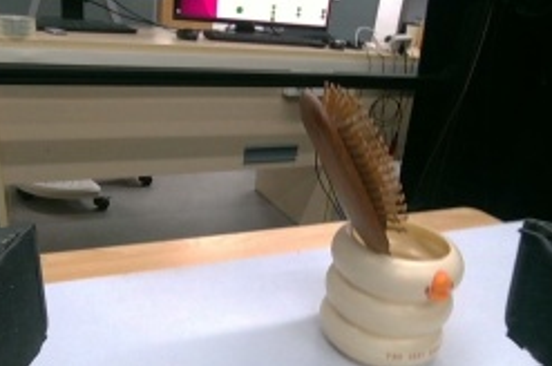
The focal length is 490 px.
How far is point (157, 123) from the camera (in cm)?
152.8
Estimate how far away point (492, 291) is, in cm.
51.7
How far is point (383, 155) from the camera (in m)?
0.34
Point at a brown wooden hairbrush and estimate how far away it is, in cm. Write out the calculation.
Location: (347, 137)
Edge pixels: (324, 88), (387, 229)
Span in pixels = sqrt((387 - 324)^2 + (229 - 88)^2) = 154 px
Real span: about 10.9 cm
Depth = focal length * real span / span in pixels = 490 * 10.9 / 154 = 34.7 cm
